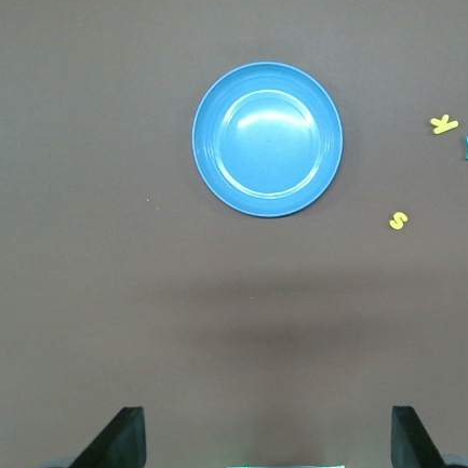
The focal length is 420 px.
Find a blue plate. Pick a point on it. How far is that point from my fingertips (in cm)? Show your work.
Where the fingertips would meet: pixel (269, 416), depth: about 16.4 cm
Blue plate: pixel (267, 134), depth: about 56.3 cm
Ahead = object depth - fingertip depth = 56.3 - 16.4 = 39.9 cm
Right of the fingertips: about -2.8 cm
Down from the fingertips: about -22.8 cm
Distance = sqrt(ahead^2 + right^2 + down^2) = sqrt(39.9^2 + (-2.8)^2 + (-22.8)^2) = 46.0 cm
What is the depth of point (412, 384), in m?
0.648
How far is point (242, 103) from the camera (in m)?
0.554
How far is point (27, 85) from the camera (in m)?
0.555
